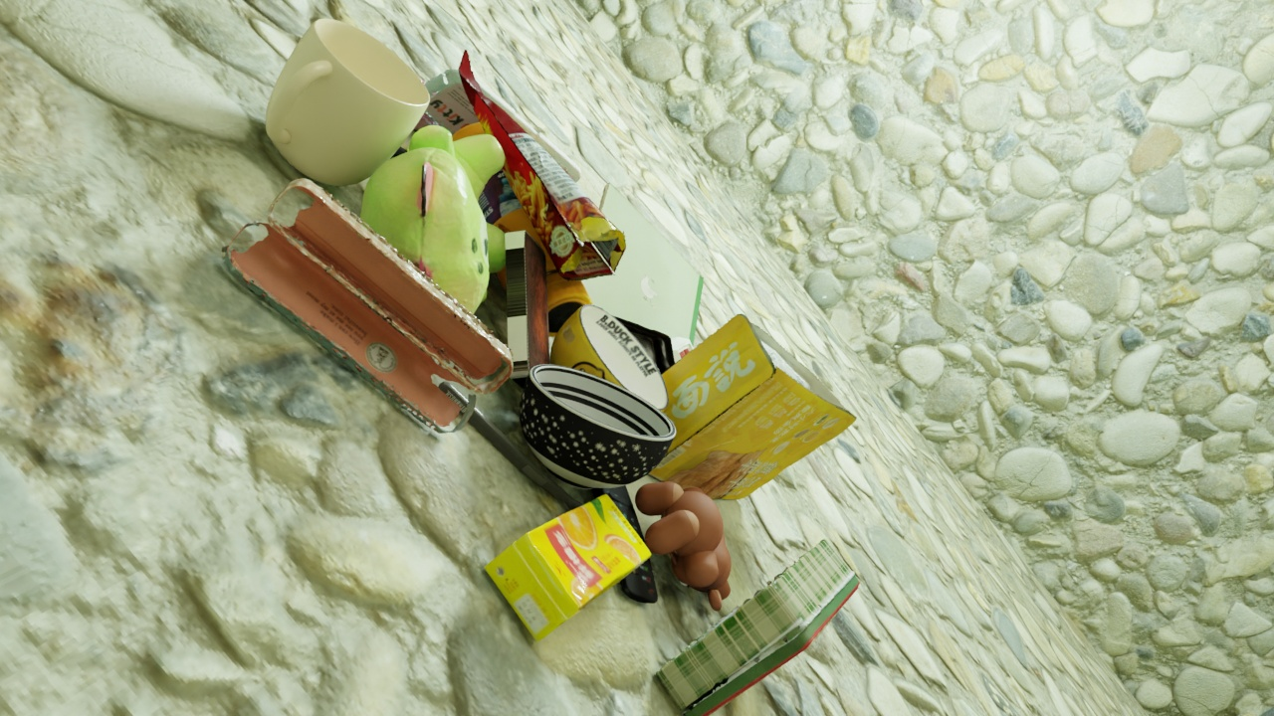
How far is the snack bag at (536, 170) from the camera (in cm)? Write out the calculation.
Endpoints: (459, 64), (622, 255)
Actual size ≈ 22.5 cm
Apparent size = √((622 - 459)² + (255 - 64)²) = 251 px
Focal length ≈ 910 px
Distance from the camera = focal length × actual size / apparent size = 910 × 22.5 / 251 = 81.6 cm
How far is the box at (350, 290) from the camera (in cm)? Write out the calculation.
Endpoints: (246, 224), (473, 411)
Actual size ≈ 18.6 cm
Apparent size = √((473 - 246)² + (411 - 224)²) = 294 px
Distance from the camera = focal length × actual size / apparent size = 910 × 18.6 / 294 = 57.6 cm
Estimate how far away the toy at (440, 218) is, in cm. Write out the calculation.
Endpoints: (471, 136), (471, 313)
Actual size ≈ 13.5 cm
Apparent size = 313 - 136 = 177 px
Distance from the camera = focal length × actual size / apparent size = 910 × 13.5 / 177 = 69.4 cm
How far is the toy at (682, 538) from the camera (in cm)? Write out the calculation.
Endpoints: (681, 486), (712, 608)
Actual size ≈ 10.4 cm
Apparent size = √((712 - 681)² + (608 - 486)²) = 126 px
Distance from the camera = focal length × actual size / apparent size = 910 × 10.4 / 126 = 75.1 cm
